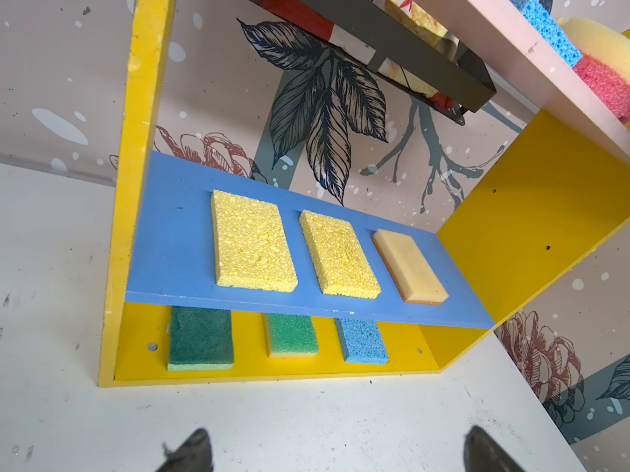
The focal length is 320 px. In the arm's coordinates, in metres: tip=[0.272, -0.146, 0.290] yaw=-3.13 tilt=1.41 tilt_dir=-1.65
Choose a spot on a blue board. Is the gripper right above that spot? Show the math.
Blue board: at (174, 266)
Where the gripper would land: below the image
Error right in the image ≈ -0.090 m
Error up in the image ≈ 0.173 m
Image right, in the arm's axes = (cos(yaw), sin(yaw)) = (cos(-3.13), sin(-3.13)) = (-1.000, -0.012)
Image up, in the arm's axes = (-sin(yaw), cos(yaw)) = (0.012, -1.000)
Move = error right × image right + error up × image up = -0.090 × (-1.000, -0.012) + 0.173 × (0.012, -1.000) = (0.092, -0.172) m
Target = tip + move = (0.272, -0.146) + (0.092, -0.172) = (0.364, -0.318) m
Distance to move = √(0.092² + (-0.172)²) = 0.195 m
Lined up (within 0.02 m)? 0.195 ≥ 0.02, so no
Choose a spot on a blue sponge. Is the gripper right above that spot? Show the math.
Blue sponge: at (358, 332)
Where the gripper would land: below the image
Error right in the image ≈ 0.171 m
Error up in the image ≈ 0.290 m
Image right, in the arm's axes = (cos(yaw), sin(yaw)) = (cos(-3.13), sin(-3.13)) = (-1.000, -0.012)
Image up, in the arm's axes = (-sin(yaw), cos(yaw)) = (0.012, -1.000)
Move = error right × image right + error up × image up = 0.171 × (-1.000, -0.012) + 0.290 × (0.012, -1.000) = (-0.168, -0.292) m
Target = tip + move = (0.272, -0.146) + (-0.168, -0.292) = (0.104, -0.438) m
Distance to move = √((-0.168)² + (-0.292)²) = 0.337 m
Lined up (within 0.02 m)? 0.337 ≥ 0.02, so no
